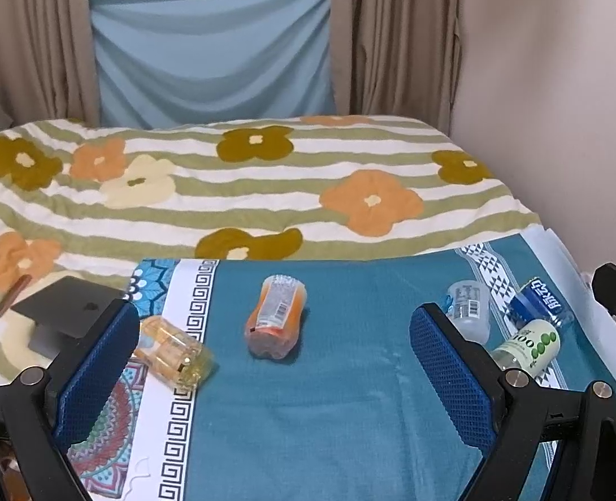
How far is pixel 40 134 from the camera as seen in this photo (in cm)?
102.4

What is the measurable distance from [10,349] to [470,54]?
1798mm

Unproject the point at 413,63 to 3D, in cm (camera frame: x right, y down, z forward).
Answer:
(50.1, -82.6, 136.6)

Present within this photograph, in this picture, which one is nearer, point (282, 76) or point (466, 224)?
point (466, 224)

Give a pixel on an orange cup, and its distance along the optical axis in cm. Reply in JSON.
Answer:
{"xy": [277, 325], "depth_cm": 36.5}

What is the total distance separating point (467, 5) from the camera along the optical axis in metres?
1.073

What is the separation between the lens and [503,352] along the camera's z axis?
33.4 cm

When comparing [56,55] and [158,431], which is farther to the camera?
[56,55]

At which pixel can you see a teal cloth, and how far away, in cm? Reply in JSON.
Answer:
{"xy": [308, 427], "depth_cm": 33.5}

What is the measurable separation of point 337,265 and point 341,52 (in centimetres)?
117.0

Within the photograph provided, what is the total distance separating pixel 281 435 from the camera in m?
0.327

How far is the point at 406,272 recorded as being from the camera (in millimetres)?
502

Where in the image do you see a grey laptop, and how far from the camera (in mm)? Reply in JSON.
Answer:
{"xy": [68, 308], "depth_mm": 556}

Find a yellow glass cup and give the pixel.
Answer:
(175,354)

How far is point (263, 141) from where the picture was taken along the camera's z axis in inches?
44.40

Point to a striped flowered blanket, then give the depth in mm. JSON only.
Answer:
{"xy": [223, 195], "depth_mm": 942}

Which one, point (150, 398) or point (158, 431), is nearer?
point (158, 431)

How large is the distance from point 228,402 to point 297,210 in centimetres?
61.9

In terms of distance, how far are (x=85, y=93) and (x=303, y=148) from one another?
3.425 feet

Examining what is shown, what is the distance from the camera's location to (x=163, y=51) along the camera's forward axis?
1.250m

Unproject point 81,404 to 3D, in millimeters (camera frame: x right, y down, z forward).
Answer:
(-54, 41, 67)

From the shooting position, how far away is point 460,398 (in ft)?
0.273
